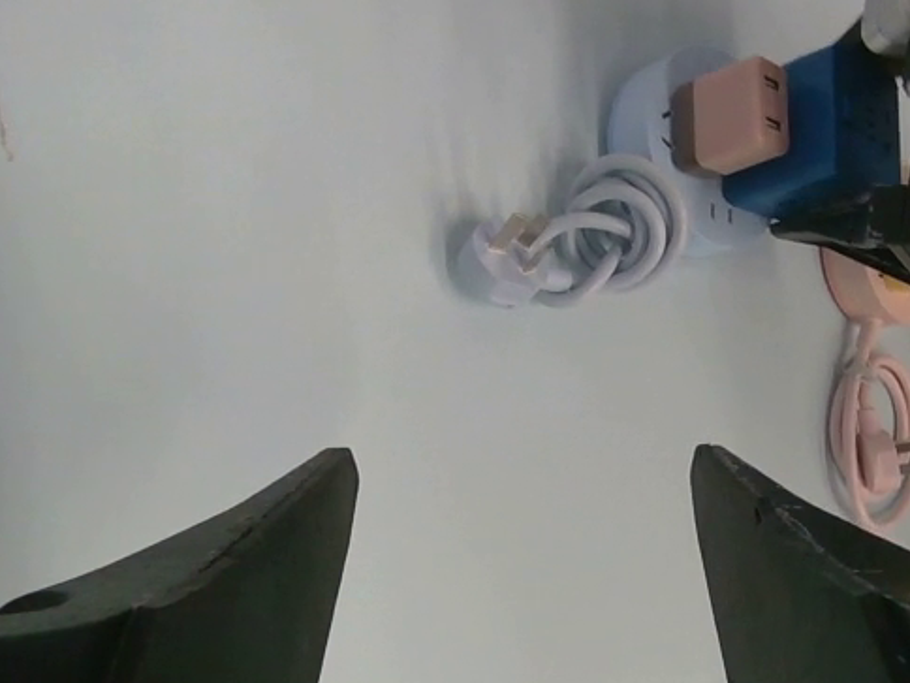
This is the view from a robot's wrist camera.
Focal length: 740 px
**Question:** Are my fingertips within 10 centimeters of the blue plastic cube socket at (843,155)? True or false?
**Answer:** False

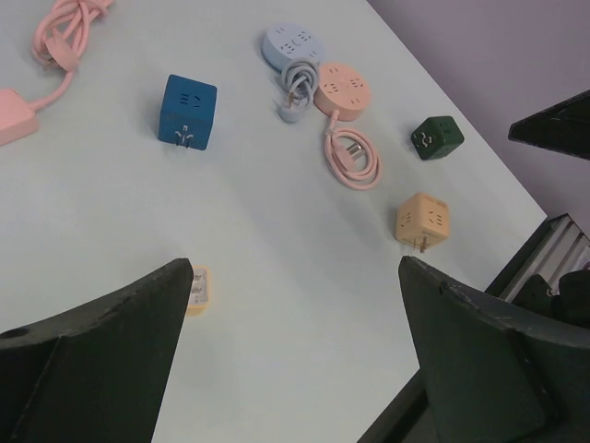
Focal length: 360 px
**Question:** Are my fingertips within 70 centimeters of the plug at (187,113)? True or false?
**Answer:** True

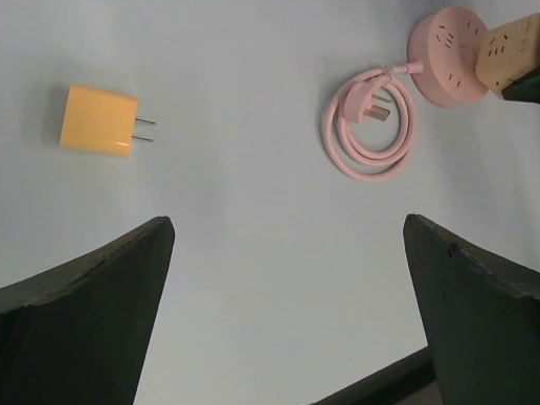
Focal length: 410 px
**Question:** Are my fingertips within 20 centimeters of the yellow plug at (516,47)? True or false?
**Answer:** False

